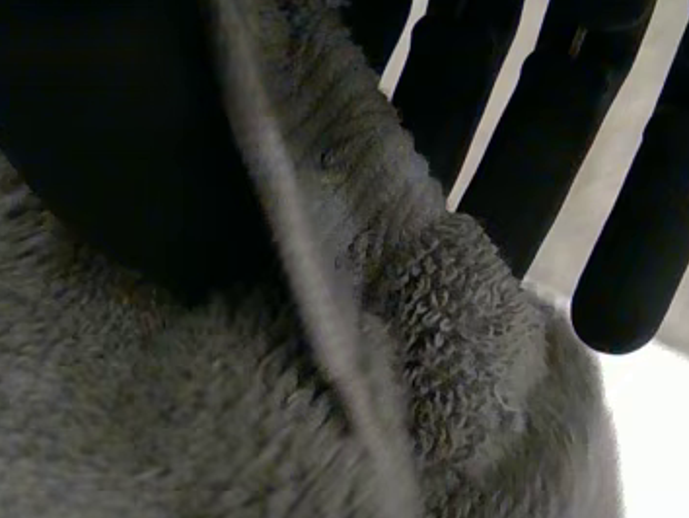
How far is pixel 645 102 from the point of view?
19.50 inches

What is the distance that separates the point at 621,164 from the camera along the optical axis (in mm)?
504

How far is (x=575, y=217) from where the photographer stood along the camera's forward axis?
52.2 centimetres

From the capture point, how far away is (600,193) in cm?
51.2
